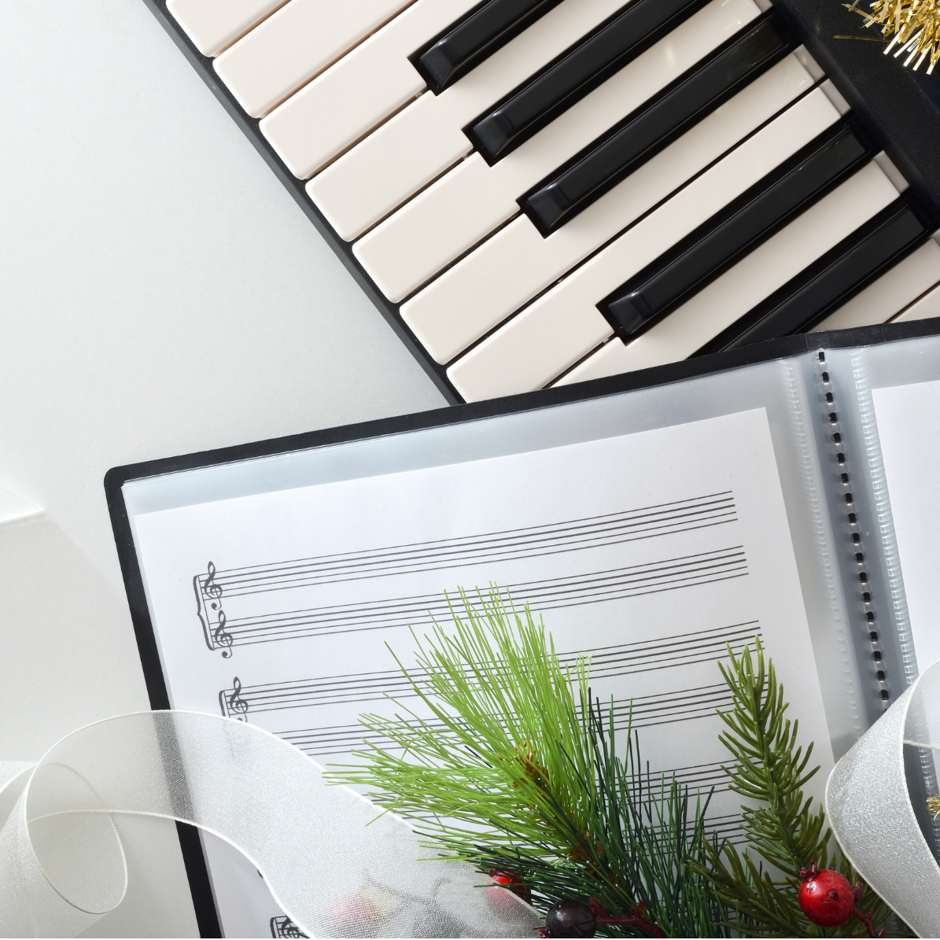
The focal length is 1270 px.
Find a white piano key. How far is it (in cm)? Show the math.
Location: (587, 230)
Opposite edges: (418, 336), (808, 73)
Span in the image = √((808 - 418)² + (336 - 73)²) = 470 px
Physical span ≈ 13.3 cm
Distance from the camera = focal length × physical span / span in the image = 1270 × 13.3 / 470 = 35.9 cm
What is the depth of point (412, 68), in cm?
35.7
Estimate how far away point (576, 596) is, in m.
0.361
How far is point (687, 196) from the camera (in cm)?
35.9
